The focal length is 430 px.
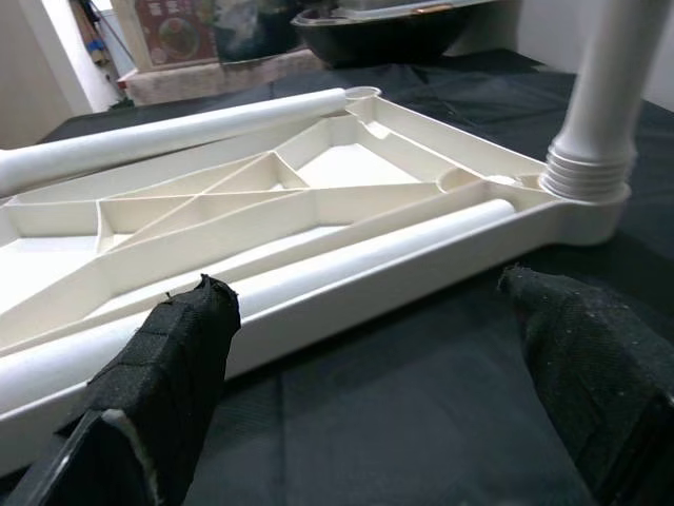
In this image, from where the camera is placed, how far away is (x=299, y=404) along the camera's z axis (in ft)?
0.66

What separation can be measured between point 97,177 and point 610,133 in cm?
39.3

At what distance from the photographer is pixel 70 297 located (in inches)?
9.75

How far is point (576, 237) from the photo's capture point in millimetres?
266

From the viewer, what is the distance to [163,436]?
0.07 meters

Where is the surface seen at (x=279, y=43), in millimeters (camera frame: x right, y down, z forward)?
(-149, -487, 999)

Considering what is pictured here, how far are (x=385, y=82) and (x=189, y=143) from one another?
380 millimetres

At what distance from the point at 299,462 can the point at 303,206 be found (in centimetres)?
17.3

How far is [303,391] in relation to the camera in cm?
20.7

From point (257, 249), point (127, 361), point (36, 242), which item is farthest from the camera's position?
point (36, 242)

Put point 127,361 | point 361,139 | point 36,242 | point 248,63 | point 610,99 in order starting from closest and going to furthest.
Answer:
point 127,361, point 610,99, point 36,242, point 361,139, point 248,63

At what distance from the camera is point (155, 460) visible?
64 millimetres

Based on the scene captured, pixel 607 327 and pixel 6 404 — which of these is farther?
pixel 6 404

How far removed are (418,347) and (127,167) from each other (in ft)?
1.05

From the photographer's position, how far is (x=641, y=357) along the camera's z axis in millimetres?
63

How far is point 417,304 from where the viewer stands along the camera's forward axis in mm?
241

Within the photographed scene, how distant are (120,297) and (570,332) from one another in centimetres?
25.7

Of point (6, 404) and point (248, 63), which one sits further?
point (248, 63)

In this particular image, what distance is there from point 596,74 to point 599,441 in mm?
219

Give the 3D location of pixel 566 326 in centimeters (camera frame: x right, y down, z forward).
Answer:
(4.1, 1.4, 7.9)

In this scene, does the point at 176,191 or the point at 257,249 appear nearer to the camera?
the point at 257,249

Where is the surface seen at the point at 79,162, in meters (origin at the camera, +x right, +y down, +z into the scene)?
(-0.235, -0.079, 0.378)

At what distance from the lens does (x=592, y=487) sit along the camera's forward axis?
0.07 m
